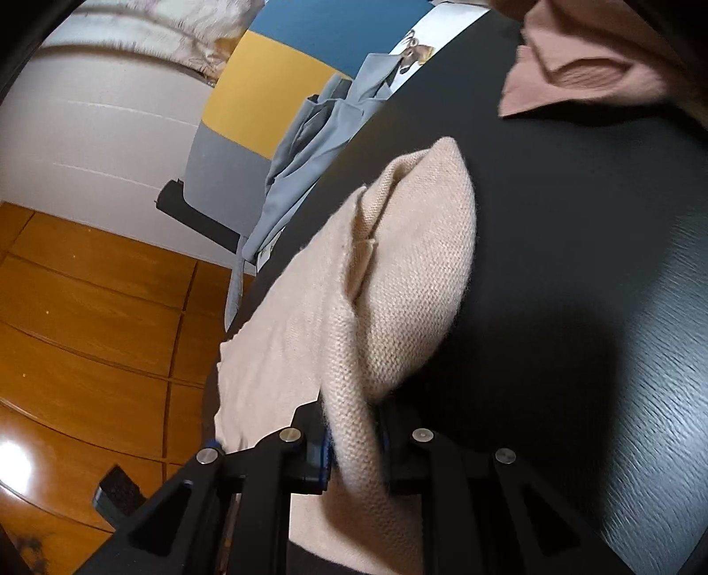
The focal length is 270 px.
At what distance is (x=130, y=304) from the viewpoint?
106.5 centimetres

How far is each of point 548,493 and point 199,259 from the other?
178.7 cm

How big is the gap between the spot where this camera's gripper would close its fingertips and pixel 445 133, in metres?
0.18

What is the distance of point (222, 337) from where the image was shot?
1.35 meters

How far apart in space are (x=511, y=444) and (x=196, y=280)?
1.66 meters

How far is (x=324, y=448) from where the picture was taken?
0.07 metres

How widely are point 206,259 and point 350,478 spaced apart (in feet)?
5.66

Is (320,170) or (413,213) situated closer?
(413,213)

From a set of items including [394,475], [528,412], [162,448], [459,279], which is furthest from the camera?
[162,448]

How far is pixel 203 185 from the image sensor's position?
87.8 centimetres

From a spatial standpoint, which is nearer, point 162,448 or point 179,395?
point 162,448

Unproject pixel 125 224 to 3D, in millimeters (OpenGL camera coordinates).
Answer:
(-1314, 500, -1108)

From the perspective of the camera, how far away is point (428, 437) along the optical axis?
0.237 ft

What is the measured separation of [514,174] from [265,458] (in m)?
0.16

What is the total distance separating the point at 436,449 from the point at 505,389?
51 millimetres

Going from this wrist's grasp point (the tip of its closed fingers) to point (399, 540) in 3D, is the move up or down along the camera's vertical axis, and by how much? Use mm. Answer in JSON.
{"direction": "down", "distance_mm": 42}

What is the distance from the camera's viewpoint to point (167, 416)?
939 mm

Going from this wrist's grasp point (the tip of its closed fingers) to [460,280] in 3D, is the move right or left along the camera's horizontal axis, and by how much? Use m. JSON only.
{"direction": "right", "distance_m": 0.045}

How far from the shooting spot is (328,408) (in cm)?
8.4

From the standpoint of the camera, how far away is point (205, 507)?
0.04m

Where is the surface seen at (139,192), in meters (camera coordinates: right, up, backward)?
(-1.107, 0.617, -0.993)

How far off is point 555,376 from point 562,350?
0.01 metres

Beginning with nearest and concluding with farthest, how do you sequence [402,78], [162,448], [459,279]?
1. [459,279]
2. [402,78]
3. [162,448]

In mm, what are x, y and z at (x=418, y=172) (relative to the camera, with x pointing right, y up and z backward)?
(40, 84, -147)

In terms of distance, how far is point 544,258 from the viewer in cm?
9.5

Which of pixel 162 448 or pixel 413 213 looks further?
pixel 162 448

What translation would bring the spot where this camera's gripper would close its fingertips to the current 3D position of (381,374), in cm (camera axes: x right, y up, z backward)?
(0.9, 1.4, 3.4)
